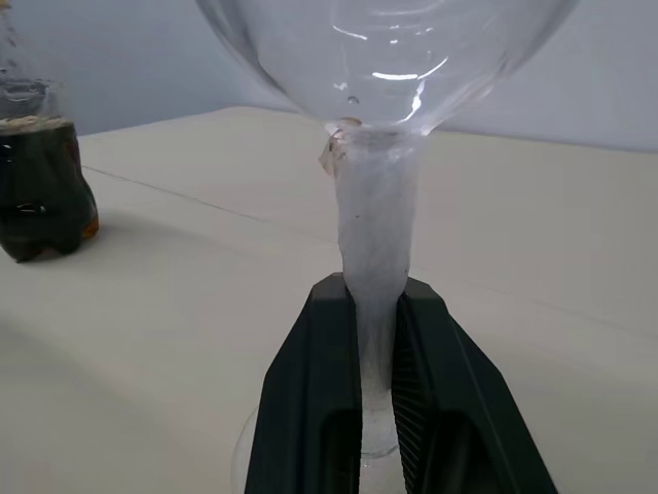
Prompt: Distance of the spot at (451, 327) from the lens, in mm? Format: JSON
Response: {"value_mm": 71}

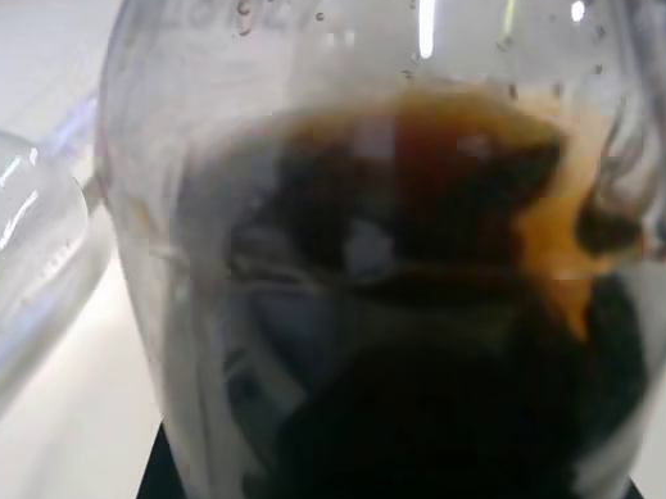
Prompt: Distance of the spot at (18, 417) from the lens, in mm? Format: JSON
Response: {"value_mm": 156}

